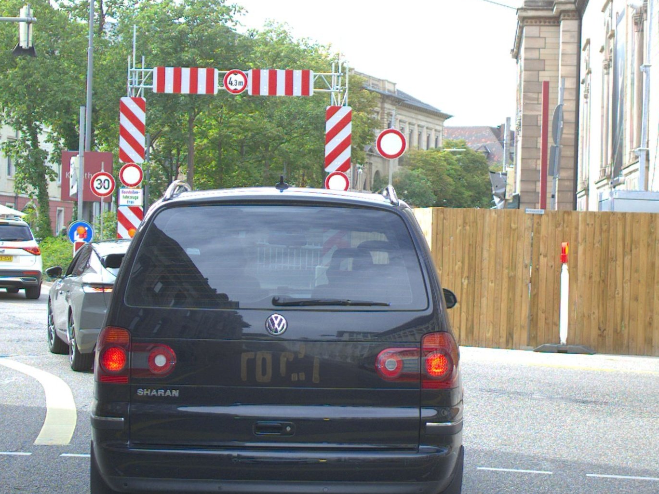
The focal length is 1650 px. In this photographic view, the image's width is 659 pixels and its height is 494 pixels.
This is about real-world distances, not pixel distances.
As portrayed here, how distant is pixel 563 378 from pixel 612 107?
29849mm

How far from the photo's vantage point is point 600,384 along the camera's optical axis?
17732mm

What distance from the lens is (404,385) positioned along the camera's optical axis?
7.01 meters

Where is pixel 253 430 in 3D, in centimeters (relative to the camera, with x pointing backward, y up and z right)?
(-698, -77, -32)

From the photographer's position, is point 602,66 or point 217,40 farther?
point 217,40

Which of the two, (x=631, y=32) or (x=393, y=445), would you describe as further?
(x=631, y=32)

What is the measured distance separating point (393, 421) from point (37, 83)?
4827cm

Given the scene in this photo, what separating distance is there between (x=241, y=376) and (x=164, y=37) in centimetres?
5084

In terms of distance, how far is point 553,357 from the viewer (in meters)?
21.6

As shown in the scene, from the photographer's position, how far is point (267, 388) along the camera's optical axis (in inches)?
277

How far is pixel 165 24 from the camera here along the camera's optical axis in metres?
56.4

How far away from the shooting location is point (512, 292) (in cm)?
2366

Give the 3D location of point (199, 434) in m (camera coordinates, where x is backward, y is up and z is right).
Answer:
(-6.98, -0.79, -0.55)

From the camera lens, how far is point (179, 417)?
6.97m

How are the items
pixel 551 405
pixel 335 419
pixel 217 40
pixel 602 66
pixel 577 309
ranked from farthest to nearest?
1. pixel 217 40
2. pixel 602 66
3. pixel 577 309
4. pixel 551 405
5. pixel 335 419

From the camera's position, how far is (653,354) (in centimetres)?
2307

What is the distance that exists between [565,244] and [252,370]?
16.8 metres

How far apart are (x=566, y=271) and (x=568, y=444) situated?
1076cm

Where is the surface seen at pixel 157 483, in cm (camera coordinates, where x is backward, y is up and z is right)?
(-697, -99, -73)

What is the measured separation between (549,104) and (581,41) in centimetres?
282

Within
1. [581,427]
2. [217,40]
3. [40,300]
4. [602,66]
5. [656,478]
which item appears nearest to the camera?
[656,478]

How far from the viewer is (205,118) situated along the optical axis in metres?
58.1
